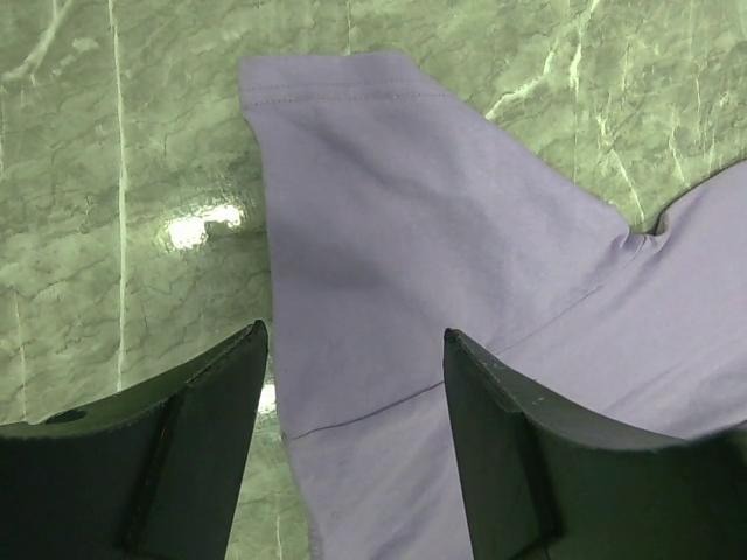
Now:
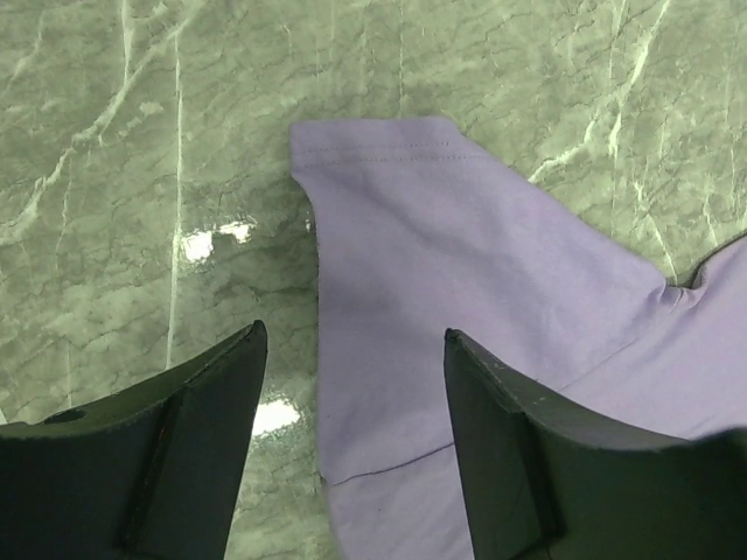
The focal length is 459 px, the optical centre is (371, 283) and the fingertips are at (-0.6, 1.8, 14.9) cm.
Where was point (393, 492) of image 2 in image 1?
[355, 445]
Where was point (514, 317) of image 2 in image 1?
[475, 265]
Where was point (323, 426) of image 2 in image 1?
[282, 380]
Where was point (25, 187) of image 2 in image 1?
out of view
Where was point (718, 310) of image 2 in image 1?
[681, 257]
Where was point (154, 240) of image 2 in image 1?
[99, 185]
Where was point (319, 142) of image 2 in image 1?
[268, 78]
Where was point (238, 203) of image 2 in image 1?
[184, 144]
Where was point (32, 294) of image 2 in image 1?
out of view
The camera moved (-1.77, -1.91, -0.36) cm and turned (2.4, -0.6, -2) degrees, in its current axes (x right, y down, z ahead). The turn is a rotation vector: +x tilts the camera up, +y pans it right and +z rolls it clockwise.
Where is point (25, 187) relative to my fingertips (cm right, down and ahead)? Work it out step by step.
In image 1: out of view, so can't triangulate
Estimated depth ≈ 18.8 cm
Right of the camera ≈ -14.4 cm
Down from the camera ≈ -4.0 cm
From the fingertips = (right, down, depth) - fingertips = (-14.4, -4.0, 18.8) - (-0.6, 1.8, 14.9) = (-13.8, -5.8, 3.9) cm
Between the fingers? no
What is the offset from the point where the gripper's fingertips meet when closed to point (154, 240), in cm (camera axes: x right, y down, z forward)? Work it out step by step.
In image 1: (99, 185)
Lens distortion: small
Corrected for the turn = (99, 185) rotated by (-2.4, 0.6, 2) degrees = (111, 196)
Shift in y = 196 - 240 = -44 px
Pixels from centre = 196 - 283 = -87 px
Depth = (focal length * move down - pixels from centre * move ahead) / shift = (459 * (-1.91) - (-87) * (-0.36)) / (-44) = (-876.69 - 31.32) / (-44) = -908.01 / (-44) = 20.6 cm
Right of the camera = (x - centre x) * depth / focal length = (154 - 371) * 20.6 / 459 = -9.7 cm
Down from the camera = (y - centre y) * depth / focal length = (240 - 283) * 20.6 / 459 = -1.9 cm
From the fingertips = (right, down, depth) - fingertips = (-9.7, -1.9, 20.6) - (-0.6, 1.8, 14.9) = (-9.1, -3.7, 5.7) cm
Between the fingers? no
